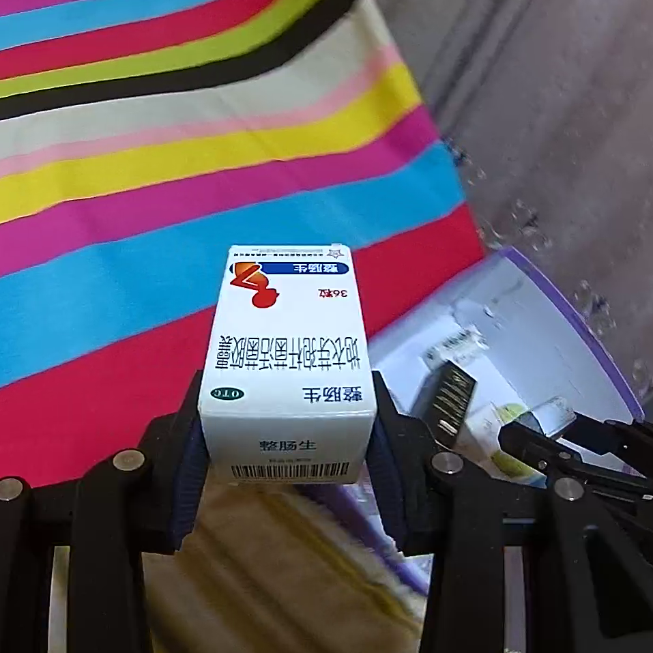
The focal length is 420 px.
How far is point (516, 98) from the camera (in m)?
0.799
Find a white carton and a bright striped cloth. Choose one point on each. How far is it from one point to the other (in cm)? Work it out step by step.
White carton: pixel (286, 400), depth ≈ 9.4 cm
Bright striped cloth: pixel (28, 123), depth ≈ 28.3 cm
Difference in the image plane ≈ 25.8 cm
Depth difference = 28.3 - 9.4 = 18.9 cm
Distance = √(difference in the image plane² + depth difference²) = √(25.8² + 18.9²) = 32.0 cm
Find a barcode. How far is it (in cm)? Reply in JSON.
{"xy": [245, 471], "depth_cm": 10.3}
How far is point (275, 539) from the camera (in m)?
0.142
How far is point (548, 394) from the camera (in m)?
0.380
